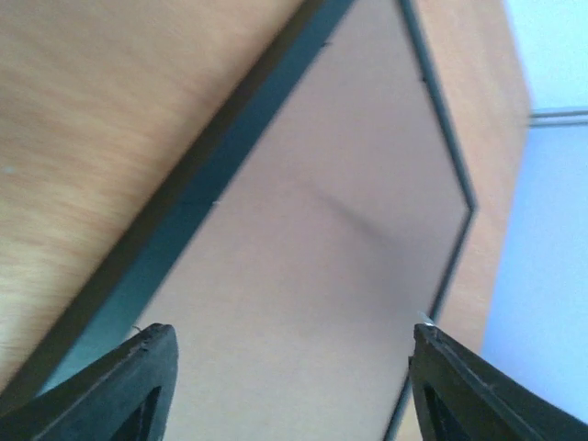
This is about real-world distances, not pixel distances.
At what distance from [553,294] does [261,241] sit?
2.187 ft

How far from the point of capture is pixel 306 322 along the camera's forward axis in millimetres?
245

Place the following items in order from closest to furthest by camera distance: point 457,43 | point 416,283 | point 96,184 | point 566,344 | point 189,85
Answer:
1. point 96,184
2. point 189,85
3. point 416,283
4. point 457,43
5. point 566,344

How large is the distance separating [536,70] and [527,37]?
0.089 meters

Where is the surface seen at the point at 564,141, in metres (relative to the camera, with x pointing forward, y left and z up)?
(0.716, -0.550, 0.154)

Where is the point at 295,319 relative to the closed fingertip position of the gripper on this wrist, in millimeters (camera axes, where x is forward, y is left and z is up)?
(141, -2, -33)

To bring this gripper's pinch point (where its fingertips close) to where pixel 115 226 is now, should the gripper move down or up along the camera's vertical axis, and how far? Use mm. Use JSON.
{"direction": "up", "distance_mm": 30}

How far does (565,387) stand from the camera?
0.595m

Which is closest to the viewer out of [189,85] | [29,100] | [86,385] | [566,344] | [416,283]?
[86,385]

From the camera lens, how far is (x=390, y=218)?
1.040ft

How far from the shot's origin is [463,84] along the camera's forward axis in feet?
1.457

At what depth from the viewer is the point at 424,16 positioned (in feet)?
1.151

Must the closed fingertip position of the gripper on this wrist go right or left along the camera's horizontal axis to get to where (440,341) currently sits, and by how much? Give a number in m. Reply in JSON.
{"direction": "right", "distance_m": 0.033}

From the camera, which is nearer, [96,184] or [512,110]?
[96,184]

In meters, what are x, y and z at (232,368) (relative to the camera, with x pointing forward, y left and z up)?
(0.201, 0.033, -0.085)

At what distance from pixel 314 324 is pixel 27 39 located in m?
0.218

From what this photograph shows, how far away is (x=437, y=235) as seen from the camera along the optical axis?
397mm

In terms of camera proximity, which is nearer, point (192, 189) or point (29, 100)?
point (29, 100)

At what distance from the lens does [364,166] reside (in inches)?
10.95

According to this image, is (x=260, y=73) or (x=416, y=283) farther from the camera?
(x=416, y=283)

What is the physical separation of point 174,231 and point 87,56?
8.1 centimetres

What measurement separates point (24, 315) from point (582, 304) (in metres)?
0.780

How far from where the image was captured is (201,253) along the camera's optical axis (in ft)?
0.586

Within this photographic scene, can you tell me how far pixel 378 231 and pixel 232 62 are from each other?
178mm

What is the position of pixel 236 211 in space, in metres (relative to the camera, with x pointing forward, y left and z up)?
(0.192, 0.029, 0.003)

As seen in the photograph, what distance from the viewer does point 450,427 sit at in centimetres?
7.8

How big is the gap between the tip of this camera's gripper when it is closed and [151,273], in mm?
88
